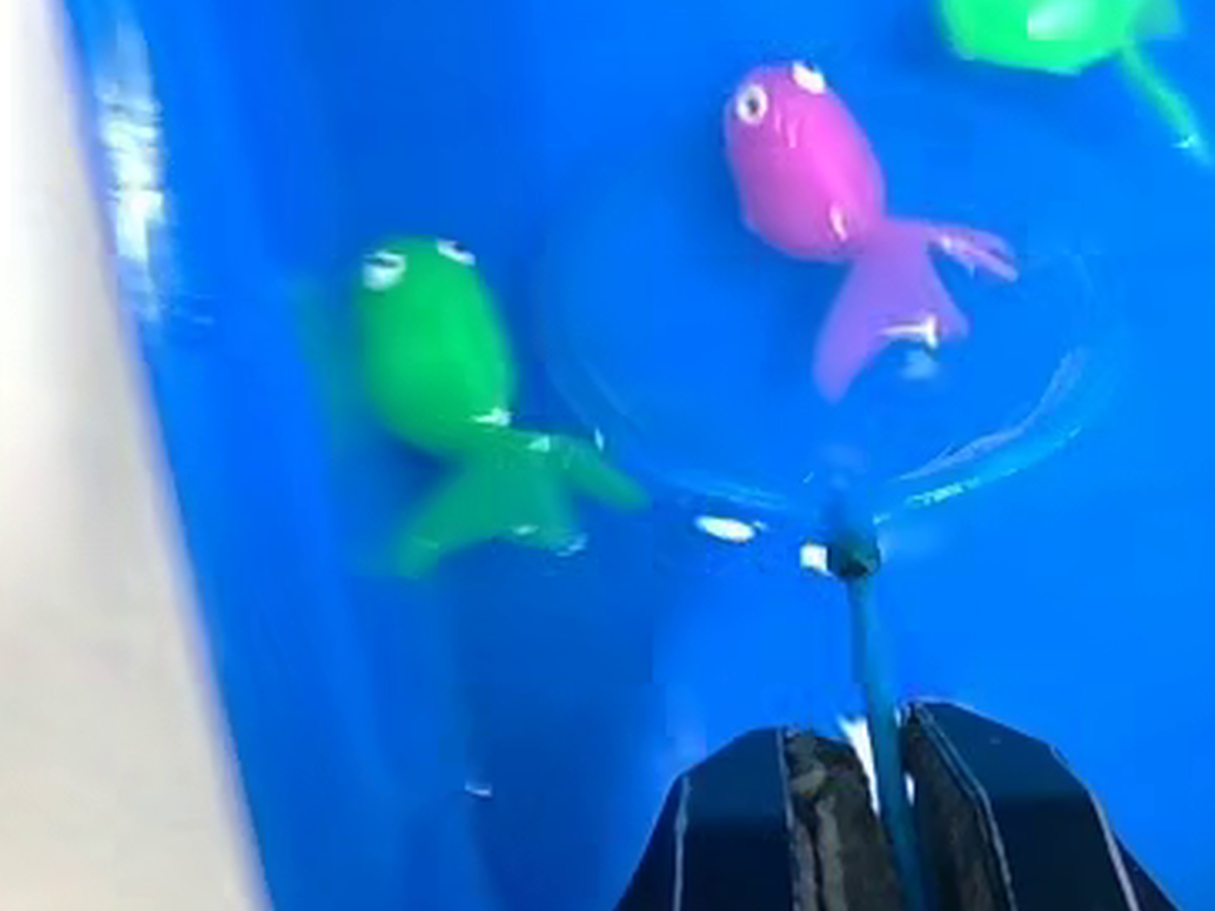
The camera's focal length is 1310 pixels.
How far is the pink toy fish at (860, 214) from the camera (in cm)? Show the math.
True size ≈ 3.7 cm
Edge pixels: (785, 69), (928, 346)
Apparent size = √((928 - 785)² + (346 - 69)²) = 312 px
Distance = focal length · true size / apparent size = 1310 · 3.7 / 312 = 15.5 cm
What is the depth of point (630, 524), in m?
0.16
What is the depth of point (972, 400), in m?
0.17
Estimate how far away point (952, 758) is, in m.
0.08
